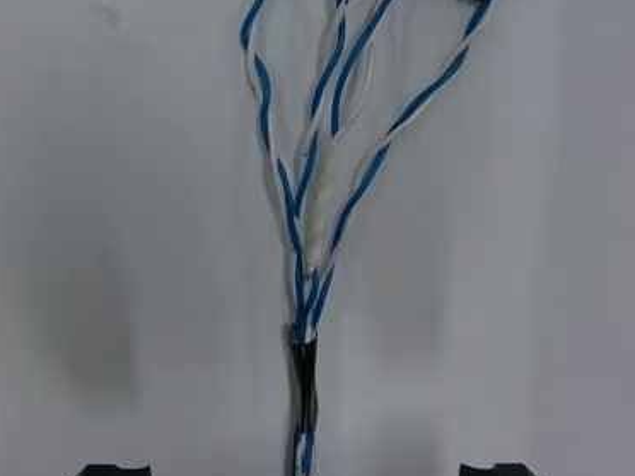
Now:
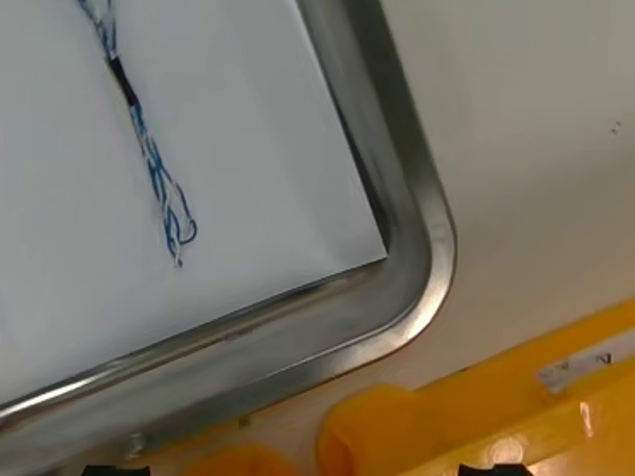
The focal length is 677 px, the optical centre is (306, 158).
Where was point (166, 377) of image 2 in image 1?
out of view
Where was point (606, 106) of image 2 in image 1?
out of view
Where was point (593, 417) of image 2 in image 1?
out of view
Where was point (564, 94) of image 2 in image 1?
out of view
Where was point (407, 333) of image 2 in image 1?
out of view
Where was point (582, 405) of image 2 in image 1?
out of view
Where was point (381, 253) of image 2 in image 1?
out of view
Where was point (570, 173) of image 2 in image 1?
out of view
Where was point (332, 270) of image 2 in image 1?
out of view
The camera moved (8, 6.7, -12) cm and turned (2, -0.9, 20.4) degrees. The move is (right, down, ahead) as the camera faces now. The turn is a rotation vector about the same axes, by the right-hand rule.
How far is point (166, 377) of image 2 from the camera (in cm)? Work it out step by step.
In image 1: out of view, so can't triangulate
Depth ≈ 24.7 cm
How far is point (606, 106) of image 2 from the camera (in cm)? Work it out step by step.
In image 1: out of view, so can't triangulate
Depth ≈ 27.2 cm
